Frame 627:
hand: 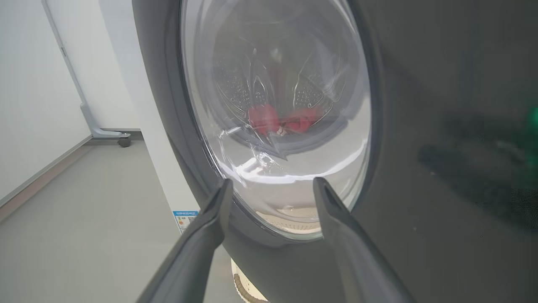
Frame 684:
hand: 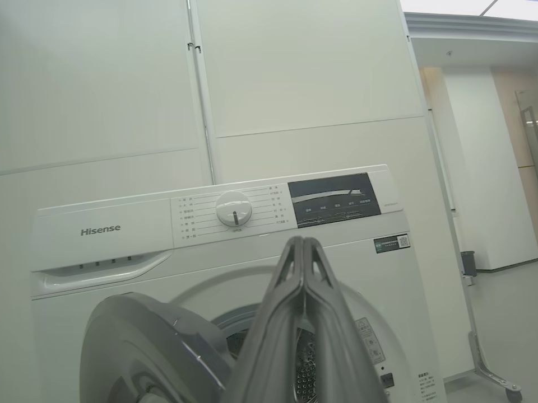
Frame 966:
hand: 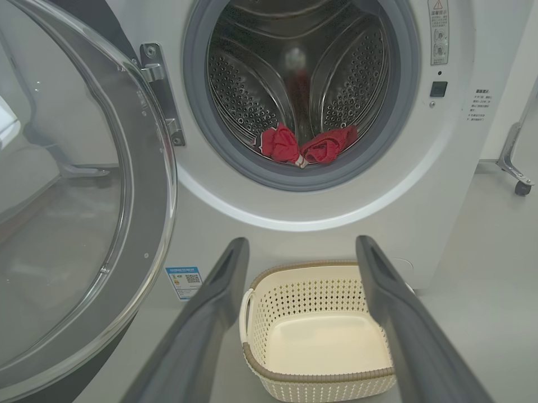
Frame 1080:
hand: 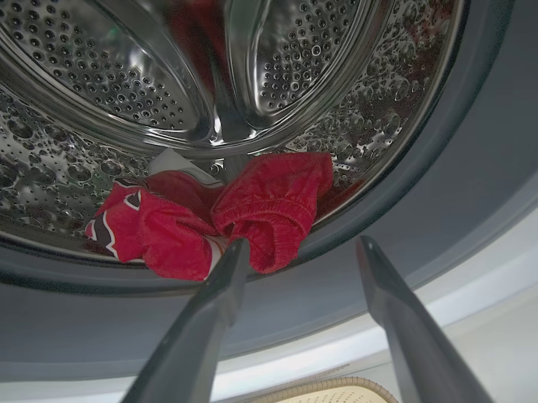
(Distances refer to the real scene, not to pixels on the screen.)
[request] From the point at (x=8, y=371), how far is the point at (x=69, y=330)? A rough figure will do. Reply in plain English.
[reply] Straight-line distance, the point at (x=8, y=371) to the point at (x=69, y=330): 0.03 m.
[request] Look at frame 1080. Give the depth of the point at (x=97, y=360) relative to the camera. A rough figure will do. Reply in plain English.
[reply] The picture puts the point at (x=97, y=360) at a depth of 0.18 m.
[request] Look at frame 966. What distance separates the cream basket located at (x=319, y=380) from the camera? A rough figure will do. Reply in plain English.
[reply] The range from the camera to the cream basket located at (x=319, y=380) is 0.32 m.
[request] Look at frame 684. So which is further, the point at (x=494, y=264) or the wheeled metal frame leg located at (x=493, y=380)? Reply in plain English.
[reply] Looking at the point at (x=494, y=264) and the wheeled metal frame leg located at (x=493, y=380), the one further back is the point at (x=494, y=264).
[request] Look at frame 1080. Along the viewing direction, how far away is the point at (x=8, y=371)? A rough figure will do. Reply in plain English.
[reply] The distance between the lens and the point at (x=8, y=371) is 0.15 m.
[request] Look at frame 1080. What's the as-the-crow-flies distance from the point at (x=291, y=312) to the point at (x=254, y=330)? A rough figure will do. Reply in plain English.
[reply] The straight-line distance between the point at (x=291, y=312) and the point at (x=254, y=330) is 0.03 m.
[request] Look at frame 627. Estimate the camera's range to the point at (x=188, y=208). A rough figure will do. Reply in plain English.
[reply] The point at (x=188, y=208) is at a depth of 0.50 m.
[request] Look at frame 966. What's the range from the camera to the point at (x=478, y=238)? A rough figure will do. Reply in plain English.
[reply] Seen from the camera, the point at (x=478, y=238) lies at a depth of 0.72 m.
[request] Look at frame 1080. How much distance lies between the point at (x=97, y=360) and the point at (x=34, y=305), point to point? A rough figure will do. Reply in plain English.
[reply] The distance from the point at (x=97, y=360) to the point at (x=34, y=305) is 0.05 m.
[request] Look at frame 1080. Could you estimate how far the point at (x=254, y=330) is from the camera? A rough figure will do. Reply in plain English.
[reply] The point at (x=254, y=330) lies at roughly 0.19 m from the camera.
